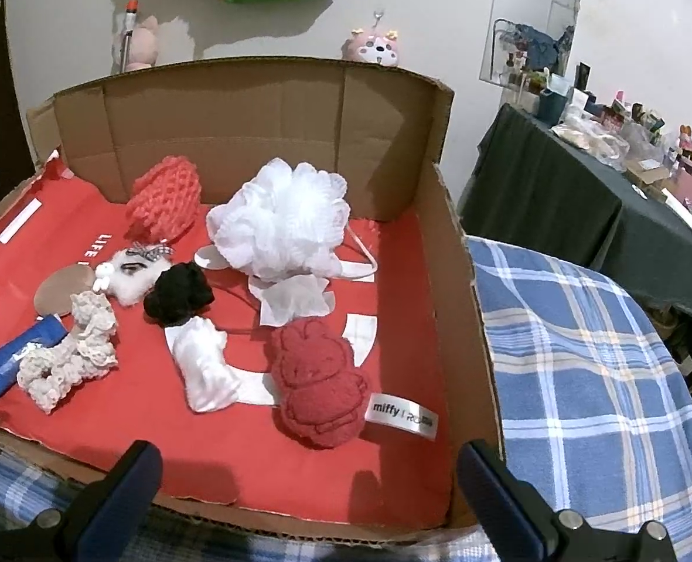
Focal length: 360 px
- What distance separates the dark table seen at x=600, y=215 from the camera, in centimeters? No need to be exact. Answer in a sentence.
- From the viewpoint of this photo, the dark table seen at x=600, y=215 is 54 centimeters away.
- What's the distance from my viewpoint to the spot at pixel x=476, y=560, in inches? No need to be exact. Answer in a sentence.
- Seen from the camera, the spot at pixel x=476, y=560 lies at a depth of 5 inches.
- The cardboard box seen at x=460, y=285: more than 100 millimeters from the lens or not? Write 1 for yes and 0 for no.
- 1
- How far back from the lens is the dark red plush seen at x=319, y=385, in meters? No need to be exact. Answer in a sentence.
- Seen from the camera, the dark red plush seen at x=319, y=385 lies at a depth of 0.15 meters.
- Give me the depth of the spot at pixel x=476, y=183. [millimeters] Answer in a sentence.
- Measured from the camera, the spot at pixel x=476, y=183 is 1176 millimeters away.
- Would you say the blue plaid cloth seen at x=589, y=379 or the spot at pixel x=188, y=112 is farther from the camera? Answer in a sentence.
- Comparing how far the blue plaid cloth seen at x=589, y=379 and the spot at pixel x=188, y=112 are from the camera, the farther is the spot at pixel x=188, y=112.
